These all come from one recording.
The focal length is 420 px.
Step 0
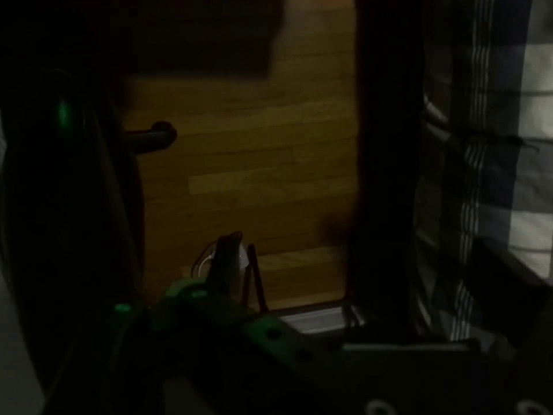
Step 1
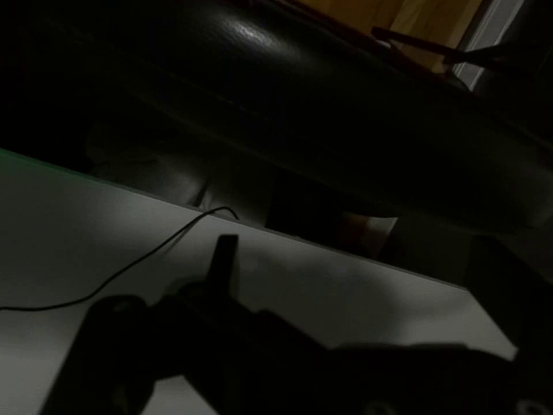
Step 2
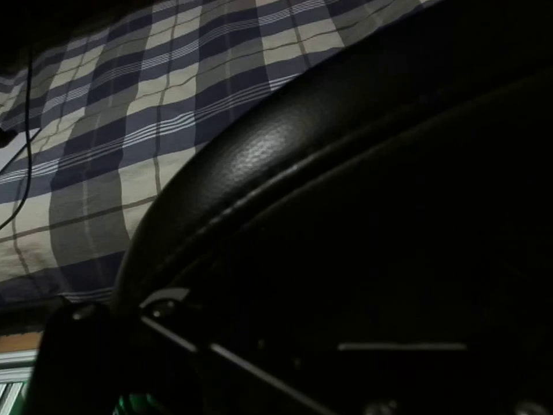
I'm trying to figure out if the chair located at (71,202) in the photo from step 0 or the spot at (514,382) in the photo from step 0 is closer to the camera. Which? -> the spot at (514,382) in the photo from step 0
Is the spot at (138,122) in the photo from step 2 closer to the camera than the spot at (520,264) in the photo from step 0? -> nope
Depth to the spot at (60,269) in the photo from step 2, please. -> 804 mm
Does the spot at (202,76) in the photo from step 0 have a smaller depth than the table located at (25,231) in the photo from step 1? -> nope
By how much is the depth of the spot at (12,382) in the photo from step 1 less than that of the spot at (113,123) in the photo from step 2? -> 418 mm
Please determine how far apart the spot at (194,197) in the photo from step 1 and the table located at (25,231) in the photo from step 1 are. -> 386 mm
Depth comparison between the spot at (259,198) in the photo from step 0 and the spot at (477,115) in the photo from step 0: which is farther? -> the spot at (259,198) in the photo from step 0
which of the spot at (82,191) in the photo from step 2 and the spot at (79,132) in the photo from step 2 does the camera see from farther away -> the spot at (79,132) in the photo from step 2
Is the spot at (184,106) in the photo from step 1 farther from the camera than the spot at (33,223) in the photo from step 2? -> nope
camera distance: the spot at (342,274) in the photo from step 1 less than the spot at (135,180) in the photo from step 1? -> yep
